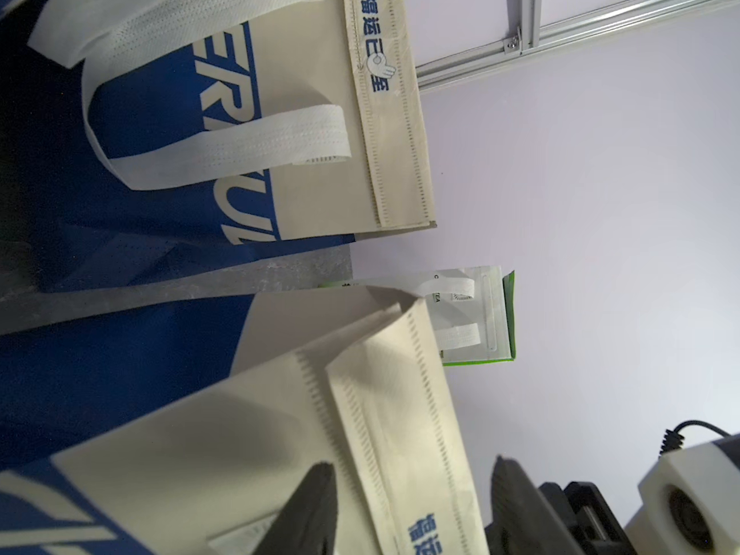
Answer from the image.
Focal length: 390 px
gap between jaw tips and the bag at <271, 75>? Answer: 0.201 m.
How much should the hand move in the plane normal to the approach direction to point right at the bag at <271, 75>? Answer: 0.074 m to the left, then 0.079 m up.
